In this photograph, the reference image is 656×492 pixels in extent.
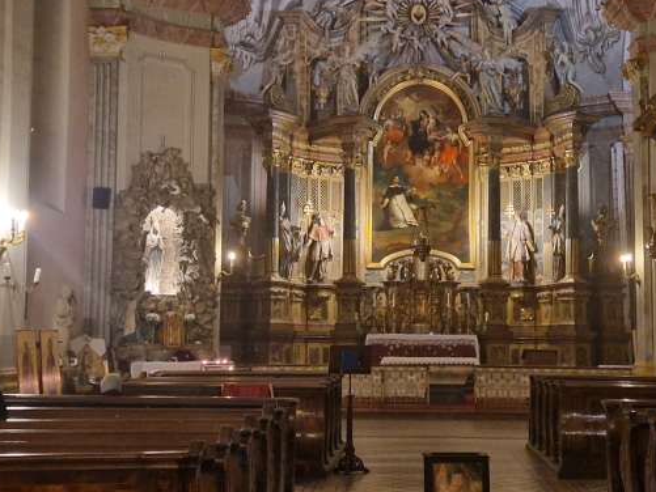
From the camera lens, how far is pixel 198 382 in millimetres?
13312

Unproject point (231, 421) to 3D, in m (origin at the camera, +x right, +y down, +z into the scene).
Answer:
(-0.60, 1.10, 7.80)

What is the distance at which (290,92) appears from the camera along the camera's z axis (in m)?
26.9

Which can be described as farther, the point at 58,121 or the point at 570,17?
the point at 570,17

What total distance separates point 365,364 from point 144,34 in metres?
9.24

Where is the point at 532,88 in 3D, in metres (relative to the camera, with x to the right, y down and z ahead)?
(4.56, -3.53, 26.81)

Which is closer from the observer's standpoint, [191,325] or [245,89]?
[191,325]

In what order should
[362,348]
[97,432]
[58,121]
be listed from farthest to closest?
[58,121], [362,348], [97,432]

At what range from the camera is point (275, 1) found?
2710cm

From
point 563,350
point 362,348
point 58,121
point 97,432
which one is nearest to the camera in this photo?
point 97,432

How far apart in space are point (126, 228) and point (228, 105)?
24.8 feet

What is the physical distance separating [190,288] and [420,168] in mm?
9172

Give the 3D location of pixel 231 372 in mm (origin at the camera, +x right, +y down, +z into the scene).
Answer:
(-1237, 1632, 16040)

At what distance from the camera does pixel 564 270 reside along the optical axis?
25803 mm

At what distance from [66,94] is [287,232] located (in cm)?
900

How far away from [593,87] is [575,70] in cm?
56

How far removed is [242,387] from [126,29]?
823cm

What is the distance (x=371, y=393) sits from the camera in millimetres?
21412

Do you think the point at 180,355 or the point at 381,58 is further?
the point at 381,58

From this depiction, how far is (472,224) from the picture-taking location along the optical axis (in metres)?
27.1

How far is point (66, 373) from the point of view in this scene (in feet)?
52.0

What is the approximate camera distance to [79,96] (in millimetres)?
18767

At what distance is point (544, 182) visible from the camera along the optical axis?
26665mm
